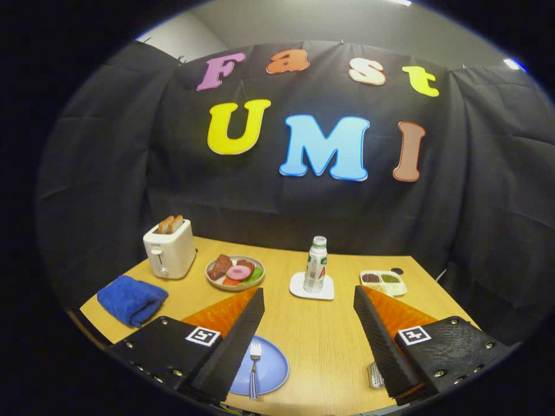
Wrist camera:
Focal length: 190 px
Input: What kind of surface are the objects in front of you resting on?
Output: A light wooden table
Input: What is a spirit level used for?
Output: Checking whether a surface is level or plumb
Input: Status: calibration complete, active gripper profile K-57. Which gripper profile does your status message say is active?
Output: K-57
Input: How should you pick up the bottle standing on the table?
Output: Grip its sides gently and keep it upright
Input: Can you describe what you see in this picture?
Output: A gripper's two jaws reach over a wooden table holding a white toaster with bread, a blue cloth, plates of food and a bottle, with colorful letters on a black curtain behind.
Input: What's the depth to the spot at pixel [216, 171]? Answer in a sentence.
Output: The spot at pixel [216, 171] sits about 819 mm away.
